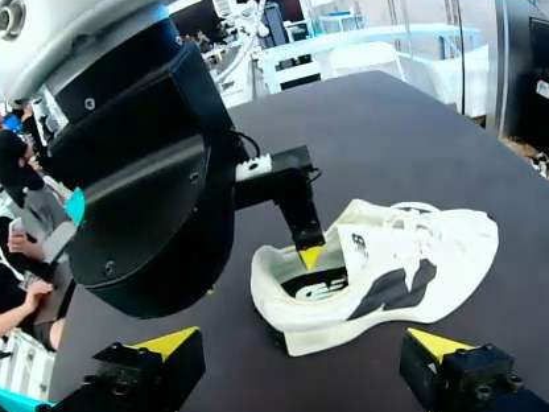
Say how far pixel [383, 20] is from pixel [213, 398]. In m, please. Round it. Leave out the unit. 5.6
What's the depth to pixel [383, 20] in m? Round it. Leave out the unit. 4.0
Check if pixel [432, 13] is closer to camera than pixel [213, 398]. Nope
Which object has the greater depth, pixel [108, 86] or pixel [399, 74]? pixel [399, 74]
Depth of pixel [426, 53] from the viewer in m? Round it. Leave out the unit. 2.4
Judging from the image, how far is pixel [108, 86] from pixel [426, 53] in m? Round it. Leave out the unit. 3.3
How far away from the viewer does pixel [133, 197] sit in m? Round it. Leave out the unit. 0.1
